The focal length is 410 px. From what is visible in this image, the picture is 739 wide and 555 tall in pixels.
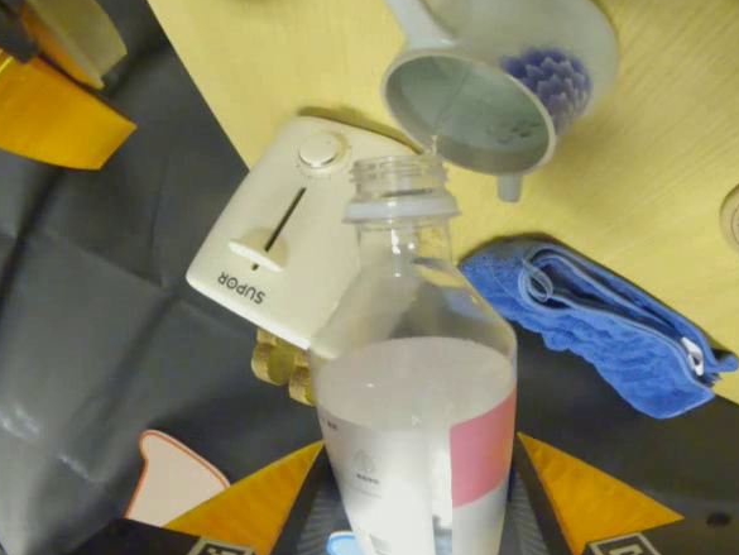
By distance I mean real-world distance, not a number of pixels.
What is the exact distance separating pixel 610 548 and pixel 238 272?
0.271 meters

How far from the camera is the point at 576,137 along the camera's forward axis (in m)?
0.175

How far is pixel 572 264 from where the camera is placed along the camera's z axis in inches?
11.03

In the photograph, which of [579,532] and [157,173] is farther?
[157,173]

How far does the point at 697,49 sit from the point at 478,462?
17.5 centimetres

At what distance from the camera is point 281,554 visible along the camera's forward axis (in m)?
0.071

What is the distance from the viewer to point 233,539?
7.5cm

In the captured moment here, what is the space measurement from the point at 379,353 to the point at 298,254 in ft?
0.646

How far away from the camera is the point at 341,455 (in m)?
0.103

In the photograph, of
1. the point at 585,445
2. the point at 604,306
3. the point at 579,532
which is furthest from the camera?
the point at 585,445

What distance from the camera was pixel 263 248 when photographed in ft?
0.910

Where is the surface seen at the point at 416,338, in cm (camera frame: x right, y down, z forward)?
(1.1, 1.7, 9.7)

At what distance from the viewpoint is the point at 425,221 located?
0.103 m

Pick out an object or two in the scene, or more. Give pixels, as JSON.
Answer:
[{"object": "open teapot", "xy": [494, 84]}, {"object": "tilted water bottle", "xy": [418, 444]}]

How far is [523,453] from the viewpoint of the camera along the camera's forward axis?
11.6cm

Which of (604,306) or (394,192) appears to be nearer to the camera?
(394,192)

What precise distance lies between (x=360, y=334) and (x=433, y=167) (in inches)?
2.09

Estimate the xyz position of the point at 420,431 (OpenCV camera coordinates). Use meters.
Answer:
(0.011, 0.042, 0.090)
